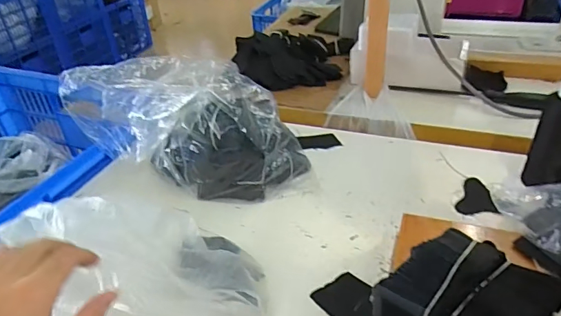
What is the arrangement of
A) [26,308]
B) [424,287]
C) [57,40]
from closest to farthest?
[26,308] → [424,287] → [57,40]

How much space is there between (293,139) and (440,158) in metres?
0.199

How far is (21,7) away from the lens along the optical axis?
2084mm

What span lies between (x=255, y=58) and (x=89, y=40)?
222.7cm

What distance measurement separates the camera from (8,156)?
0.687 metres

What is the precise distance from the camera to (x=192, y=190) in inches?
20.91

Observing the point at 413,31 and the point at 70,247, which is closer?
the point at 70,247

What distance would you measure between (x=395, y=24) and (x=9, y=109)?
2.645 ft

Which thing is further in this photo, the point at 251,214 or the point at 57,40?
the point at 57,40

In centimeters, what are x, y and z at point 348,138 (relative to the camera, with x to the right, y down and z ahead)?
(9.9, -2.9, 62.3)

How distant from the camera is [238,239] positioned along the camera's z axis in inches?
18.55

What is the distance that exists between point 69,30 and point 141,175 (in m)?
2.259

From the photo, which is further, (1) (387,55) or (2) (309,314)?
(1) (387,55)

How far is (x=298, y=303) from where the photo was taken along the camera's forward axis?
40.1 cm

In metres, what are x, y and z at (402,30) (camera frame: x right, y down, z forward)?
(0.197, -0.205, 0.693)

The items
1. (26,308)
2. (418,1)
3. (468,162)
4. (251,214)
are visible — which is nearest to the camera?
(26,308)

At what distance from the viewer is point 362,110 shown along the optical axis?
2.196ft

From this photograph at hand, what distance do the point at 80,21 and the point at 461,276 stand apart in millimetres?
2686

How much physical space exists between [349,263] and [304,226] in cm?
7.2

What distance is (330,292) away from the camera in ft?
1.338

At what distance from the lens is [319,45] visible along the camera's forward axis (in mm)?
836

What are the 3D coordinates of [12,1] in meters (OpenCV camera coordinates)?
(-1.272, -0.742, 2.038)

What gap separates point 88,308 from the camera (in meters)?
0.294
